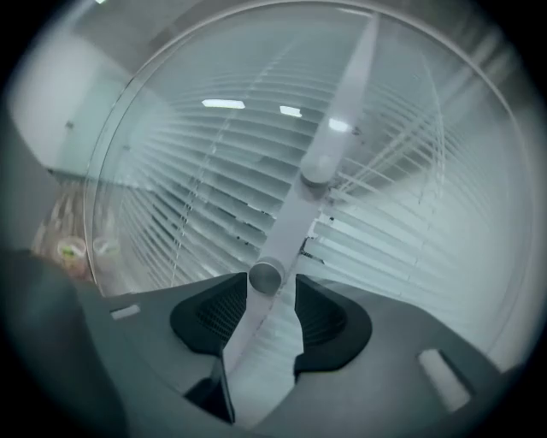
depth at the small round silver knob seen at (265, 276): 0.109 meters
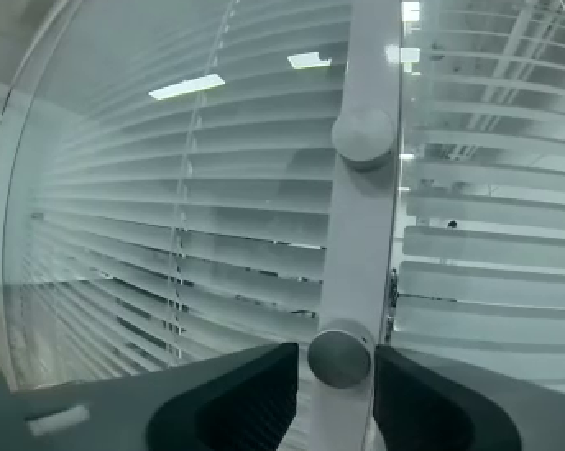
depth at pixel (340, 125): 0.114 meters
